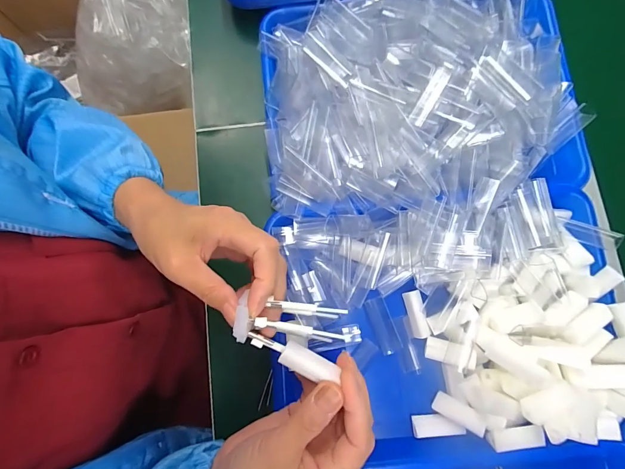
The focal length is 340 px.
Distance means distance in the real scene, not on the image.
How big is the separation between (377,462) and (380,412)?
46mm

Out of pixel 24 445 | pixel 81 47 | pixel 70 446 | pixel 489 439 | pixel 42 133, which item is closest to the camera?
pixel 24 445

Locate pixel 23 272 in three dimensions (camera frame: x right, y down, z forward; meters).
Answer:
(-0.171, 0.022, 0.200)

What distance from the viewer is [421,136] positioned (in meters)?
0.31

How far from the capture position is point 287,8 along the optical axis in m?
0.38

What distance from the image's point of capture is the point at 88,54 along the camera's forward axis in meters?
0.62

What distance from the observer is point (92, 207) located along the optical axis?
281mm

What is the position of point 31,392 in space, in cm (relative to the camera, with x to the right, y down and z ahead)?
(-16.5, 9.3, 19.9)

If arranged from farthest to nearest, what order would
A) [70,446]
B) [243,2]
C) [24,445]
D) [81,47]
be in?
[81,47], [243,2], [70,446], [24,445]

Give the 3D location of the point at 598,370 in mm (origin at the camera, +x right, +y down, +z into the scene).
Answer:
(265, 126, 313)

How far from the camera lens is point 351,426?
0.720 feet

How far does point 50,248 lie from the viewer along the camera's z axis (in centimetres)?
22.0

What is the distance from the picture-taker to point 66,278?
222 mm

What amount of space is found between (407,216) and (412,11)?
203 mm

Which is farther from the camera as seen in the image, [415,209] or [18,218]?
[415,209]

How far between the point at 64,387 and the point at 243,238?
14.8cm

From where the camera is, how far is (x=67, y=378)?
21.9cm

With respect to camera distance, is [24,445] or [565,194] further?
[565,194]

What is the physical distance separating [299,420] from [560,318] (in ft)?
0.86

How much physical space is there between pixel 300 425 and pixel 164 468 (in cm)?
15.1

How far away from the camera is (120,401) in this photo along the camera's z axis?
0.26 meters

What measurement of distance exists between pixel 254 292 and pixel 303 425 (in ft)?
0.31

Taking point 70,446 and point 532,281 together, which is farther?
point 532,281
